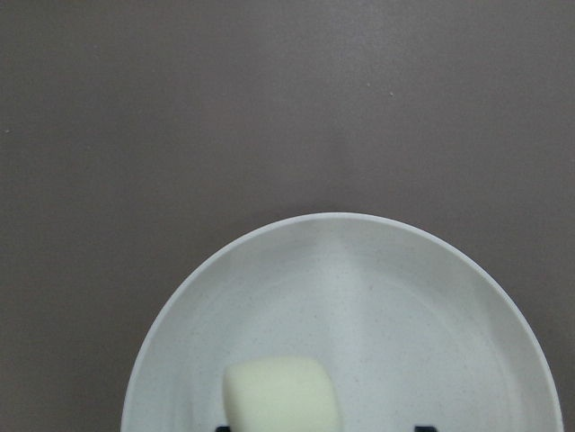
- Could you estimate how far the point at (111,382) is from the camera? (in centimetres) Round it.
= 22
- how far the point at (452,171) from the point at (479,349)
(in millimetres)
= 98
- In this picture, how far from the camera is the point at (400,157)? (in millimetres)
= 242
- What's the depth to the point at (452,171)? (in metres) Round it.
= 0.24
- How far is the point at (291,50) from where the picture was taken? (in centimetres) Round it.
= 25
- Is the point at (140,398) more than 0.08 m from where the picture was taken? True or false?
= True
